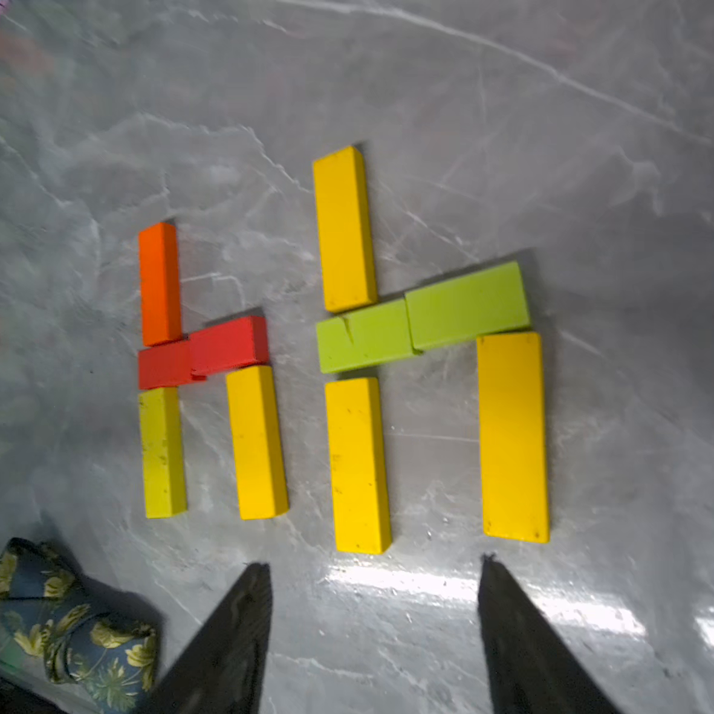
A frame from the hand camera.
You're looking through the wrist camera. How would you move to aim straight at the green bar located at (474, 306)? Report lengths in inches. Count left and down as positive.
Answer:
[-2.2, -0.7]
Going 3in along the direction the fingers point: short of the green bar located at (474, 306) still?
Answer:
yes
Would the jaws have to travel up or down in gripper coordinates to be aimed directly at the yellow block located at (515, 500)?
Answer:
down
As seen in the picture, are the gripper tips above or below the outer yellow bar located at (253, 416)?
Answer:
below
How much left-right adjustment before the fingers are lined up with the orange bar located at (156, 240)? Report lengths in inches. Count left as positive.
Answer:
+6.4
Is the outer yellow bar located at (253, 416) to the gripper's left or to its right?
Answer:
left
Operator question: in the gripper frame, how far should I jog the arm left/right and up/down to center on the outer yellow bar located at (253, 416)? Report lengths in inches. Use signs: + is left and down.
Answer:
[+2.8, +2.5]
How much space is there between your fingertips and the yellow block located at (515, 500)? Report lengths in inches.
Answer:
4.8
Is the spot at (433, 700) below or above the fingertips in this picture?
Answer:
below
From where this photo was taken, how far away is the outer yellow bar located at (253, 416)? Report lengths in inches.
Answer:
10.4
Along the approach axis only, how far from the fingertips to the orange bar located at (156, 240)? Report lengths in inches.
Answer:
10.2
